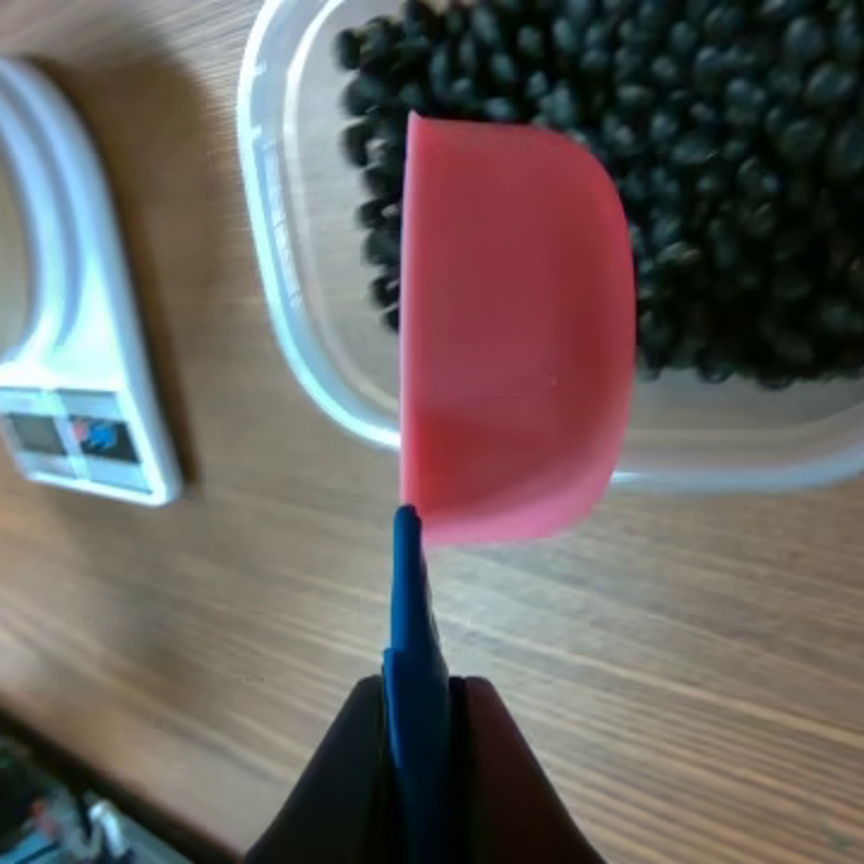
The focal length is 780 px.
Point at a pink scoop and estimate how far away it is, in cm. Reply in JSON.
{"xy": [519, 260], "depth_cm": 12.0}
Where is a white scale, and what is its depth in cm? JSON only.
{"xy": [70, 387], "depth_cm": 39.3}
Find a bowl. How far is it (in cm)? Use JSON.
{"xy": [733, 435], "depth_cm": 15.2}
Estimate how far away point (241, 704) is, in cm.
43.3
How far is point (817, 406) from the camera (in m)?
0.16
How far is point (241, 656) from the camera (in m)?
0.42
